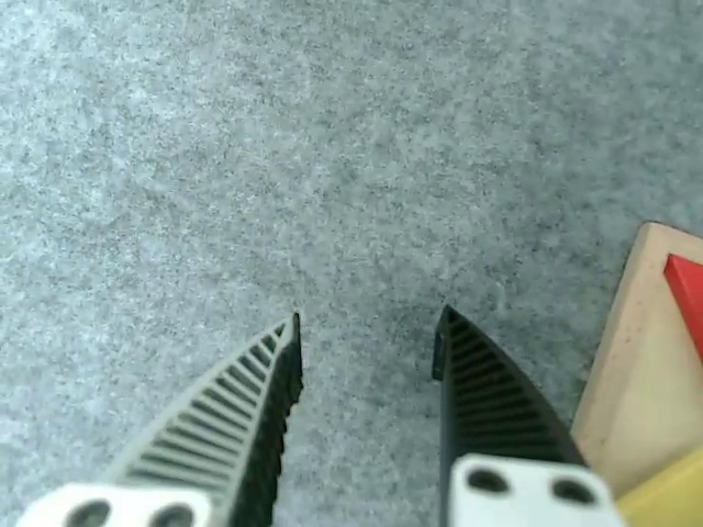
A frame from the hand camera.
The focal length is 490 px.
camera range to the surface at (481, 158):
0.204 m
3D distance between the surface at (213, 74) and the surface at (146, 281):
0.090 m
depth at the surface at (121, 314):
0.192 m
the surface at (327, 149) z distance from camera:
0.204 m
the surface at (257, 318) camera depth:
0.193 m
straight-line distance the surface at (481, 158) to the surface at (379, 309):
0.075 m
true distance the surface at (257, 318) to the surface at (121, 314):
0.052 m
